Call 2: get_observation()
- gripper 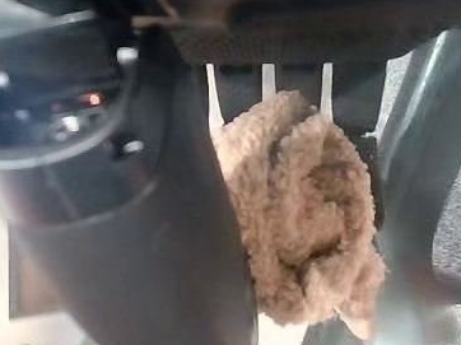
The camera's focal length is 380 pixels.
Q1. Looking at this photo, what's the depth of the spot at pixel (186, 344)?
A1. about 8.8 centimeters

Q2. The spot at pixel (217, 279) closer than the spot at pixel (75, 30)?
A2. no

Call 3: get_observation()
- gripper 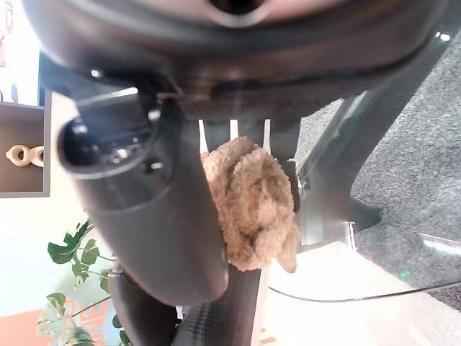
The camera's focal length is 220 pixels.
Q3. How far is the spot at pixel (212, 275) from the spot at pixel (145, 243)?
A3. about 3.2 centimeters

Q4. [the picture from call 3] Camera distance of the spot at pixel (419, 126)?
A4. about 46.8 centimeters

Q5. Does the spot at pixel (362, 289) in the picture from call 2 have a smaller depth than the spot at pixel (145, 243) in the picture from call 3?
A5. no

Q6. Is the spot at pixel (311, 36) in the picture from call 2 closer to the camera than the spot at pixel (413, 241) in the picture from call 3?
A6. yes

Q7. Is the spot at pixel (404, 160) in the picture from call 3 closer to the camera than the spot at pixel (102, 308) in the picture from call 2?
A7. no

